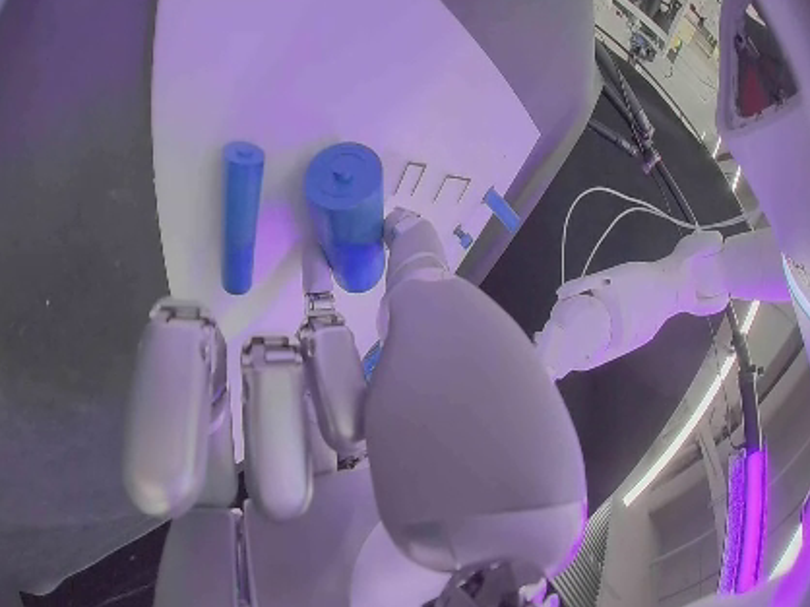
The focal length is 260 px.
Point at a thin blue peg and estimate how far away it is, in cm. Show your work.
Position in the image: (239, 214)
Endpoints: (239, 294), (243, 142)
Size in pixels = sqrt((243 - 239)**2 + (294 - 142)**2) = 152 px
Actual size ~ 4.9 cm
Depth = focal length * actual size / size in pixels = 260 * 4.9 / 152 = 8.4 cm
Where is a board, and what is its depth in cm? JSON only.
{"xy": [309, 22], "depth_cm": 6.5}
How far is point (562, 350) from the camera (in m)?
0.31
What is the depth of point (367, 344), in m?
0.33
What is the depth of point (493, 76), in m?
0.14
